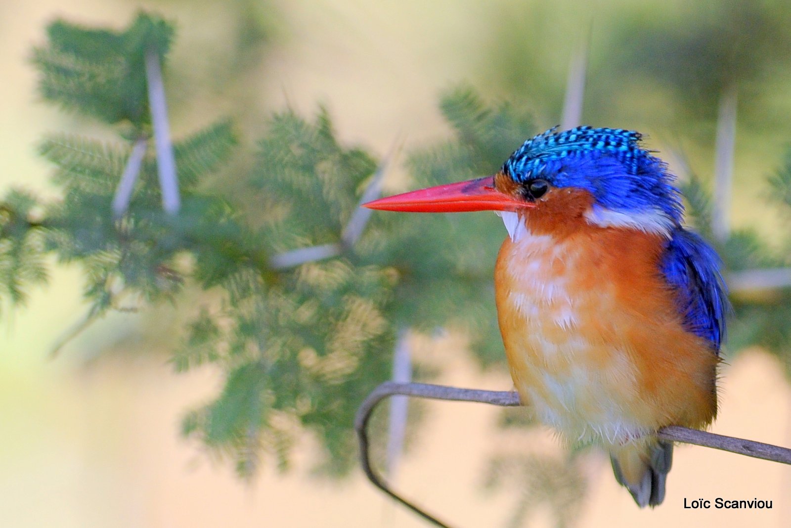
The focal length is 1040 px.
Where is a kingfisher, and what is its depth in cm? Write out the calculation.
Pixel: (599, 293)
Endpoints: (536, 135), (663, 496)
Size in pixels = √((663 − 536)² + (496 − 135)²) = 383 px
Real size ≈ 8.6 cm
Depth = focal length × real size / size in pixels = 1040 × 8.6 / 383 = 23.4 cm
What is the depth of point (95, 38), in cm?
30.3
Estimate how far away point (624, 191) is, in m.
0.231
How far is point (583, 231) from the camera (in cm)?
23.3
